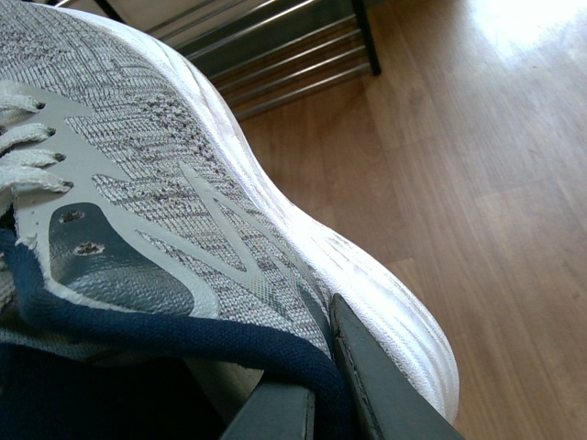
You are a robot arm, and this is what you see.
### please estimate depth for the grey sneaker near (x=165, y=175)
about 10.3 cm

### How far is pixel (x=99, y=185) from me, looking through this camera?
about 9.0 cm

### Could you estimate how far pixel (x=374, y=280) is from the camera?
about 12.5 cm

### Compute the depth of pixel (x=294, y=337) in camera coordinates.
about 6.8 cm

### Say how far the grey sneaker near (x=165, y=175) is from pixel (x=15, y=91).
about 6.5 cm

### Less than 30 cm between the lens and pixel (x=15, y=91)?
yes

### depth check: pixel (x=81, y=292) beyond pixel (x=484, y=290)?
no

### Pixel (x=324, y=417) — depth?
about 6.7 cm

